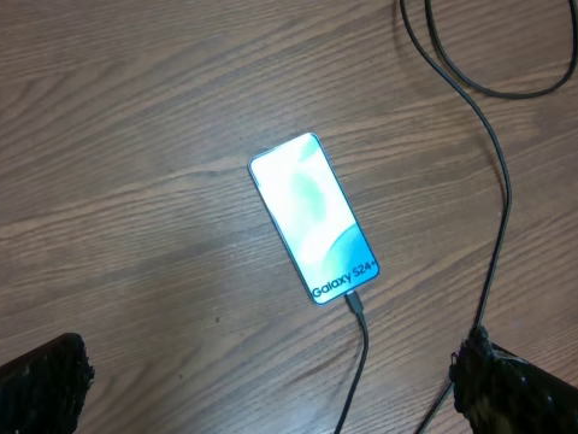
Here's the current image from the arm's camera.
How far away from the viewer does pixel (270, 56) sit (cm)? 39.7 cm
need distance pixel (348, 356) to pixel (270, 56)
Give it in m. 0.312 m
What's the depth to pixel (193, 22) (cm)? 38.6 cm
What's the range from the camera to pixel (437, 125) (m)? 0.424 m
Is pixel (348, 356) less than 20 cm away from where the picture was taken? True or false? False
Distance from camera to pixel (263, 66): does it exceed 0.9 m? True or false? False
